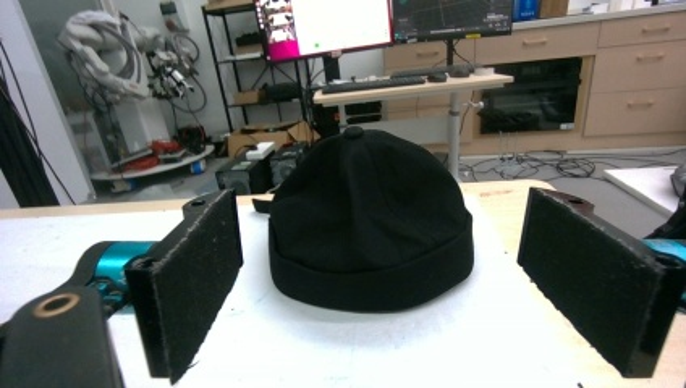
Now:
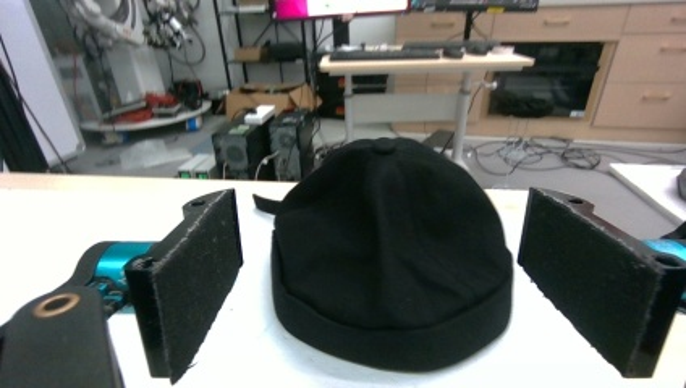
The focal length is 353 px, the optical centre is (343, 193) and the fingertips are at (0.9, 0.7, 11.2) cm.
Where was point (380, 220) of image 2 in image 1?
[353, 189]
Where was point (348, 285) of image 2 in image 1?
[330, 244]
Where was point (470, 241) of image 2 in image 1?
[432, 204]
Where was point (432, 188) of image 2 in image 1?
[395, 162]
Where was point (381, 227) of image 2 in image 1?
[354, 195]
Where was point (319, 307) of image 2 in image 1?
[307, 263]
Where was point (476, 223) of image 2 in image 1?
[437, 190]
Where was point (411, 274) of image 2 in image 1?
[381, 229]
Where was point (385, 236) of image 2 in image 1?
[358, 202]
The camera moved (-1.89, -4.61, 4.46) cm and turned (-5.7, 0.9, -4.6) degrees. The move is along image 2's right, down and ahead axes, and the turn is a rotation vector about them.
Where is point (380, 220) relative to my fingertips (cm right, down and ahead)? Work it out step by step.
In image 1: (353, 189)
Lens distortion: small
Without the rotation = (353, 189) rotated by (5.7, -0.9, 4.6) degrees = (349, 154)
Parallax in y = 154 − 220 = -66 px
Pixels from centre = 154 − 193 = -39 px
Depth = (focal length × move down − pixels from centre × move ahead) / parallax = (353 × (-4.61) − (-39) × 4.46) / (-66) = (-1627.33 − (-173.94)) / (-66) = -1453.39 / (-66) = 22.0 cm
Right of the camera = (x − centre x) × depth / focal length = (380 − 343) × 22.0 / 353 = 2.3 cm
Down from the camera = (y − centre y) × depth / focal length = (220 − 193) × 22.0 / 353 = 1.7 cm
Offset = (right, down, depth) − fingertips = (2.3, 1.7, 22.0) − (0.9, 0.7, 11.2) = (1.4, 1.0, 10.8) cm
Between the fingers? no
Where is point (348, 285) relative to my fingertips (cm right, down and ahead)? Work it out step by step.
In image 1: (330, 244)
Lens distortion: small
Without the rotation = (330, 244) rotated by (5.7, -0.9, 4.6) degrees = (322, 207)
Parallax in y = 207 − 285 = -78 px
Pixels from centre = 207 − 193 = 14 px
Depth = (focal length × move down − pixels from centre × move ahead) / parallax = (353 × (-4.61) − 14 × 4.46) / (-78) = (-1627.33 − 62.44) / (-78) = -1689.77 / (-78) = 21.7 cm
Right of the camera = (x − centre x) × depth / focal length = (348 − 343) × 21.7 / 353 = 0.3 cm
Down from the camera = (y − centre y) × depth / focal length = (285 − 193) × 21.7 / 353 = 5.7 cm
Offset = (right, down, depth) − fingertips = (0.3, 5.7, 21.7) − (0.9, 0.7, 11.2) = (-0.6, 5.0, 10.5) cm
Between the fingers? no
